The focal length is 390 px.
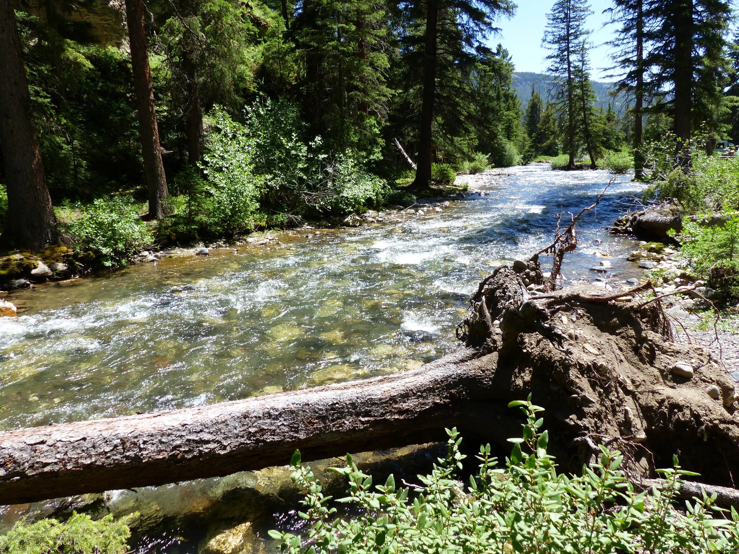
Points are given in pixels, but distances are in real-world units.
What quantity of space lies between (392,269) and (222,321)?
3.68m

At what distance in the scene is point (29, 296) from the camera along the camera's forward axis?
22.6ft

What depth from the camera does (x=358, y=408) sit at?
9.30ft

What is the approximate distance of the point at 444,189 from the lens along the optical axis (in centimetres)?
1997

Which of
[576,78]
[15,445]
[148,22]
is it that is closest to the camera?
[15,445]

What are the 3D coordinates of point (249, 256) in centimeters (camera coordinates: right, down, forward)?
(-290, -49, 948)

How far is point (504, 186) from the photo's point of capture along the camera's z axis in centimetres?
2295

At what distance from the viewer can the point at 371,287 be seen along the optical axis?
7207mm

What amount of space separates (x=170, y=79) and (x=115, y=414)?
1265cm

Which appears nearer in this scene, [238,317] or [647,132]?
[238,317]

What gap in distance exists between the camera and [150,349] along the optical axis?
16.6 ft

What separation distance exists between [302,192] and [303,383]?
32.5ft

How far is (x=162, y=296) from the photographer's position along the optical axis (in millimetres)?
6910

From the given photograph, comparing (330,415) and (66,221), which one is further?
(66,221)

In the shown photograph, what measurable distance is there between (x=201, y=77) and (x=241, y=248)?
6.28 metres

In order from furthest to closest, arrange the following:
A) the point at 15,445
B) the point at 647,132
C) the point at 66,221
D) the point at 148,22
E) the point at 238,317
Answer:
the point at 647,132 → the point at 148,22 → the point at 66,221 → the point at 238,317 → the point at 15,445

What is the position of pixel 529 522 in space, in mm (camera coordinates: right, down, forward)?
(551, 846, 1349)

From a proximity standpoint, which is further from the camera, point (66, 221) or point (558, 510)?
point (66, 221)

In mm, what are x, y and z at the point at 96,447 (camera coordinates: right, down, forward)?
(-1710, 1072, 2453)

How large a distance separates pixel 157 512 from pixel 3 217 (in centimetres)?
971

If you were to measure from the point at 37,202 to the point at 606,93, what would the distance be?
28455mm

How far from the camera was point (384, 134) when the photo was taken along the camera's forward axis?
19.4 meters

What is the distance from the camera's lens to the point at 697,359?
128 inches
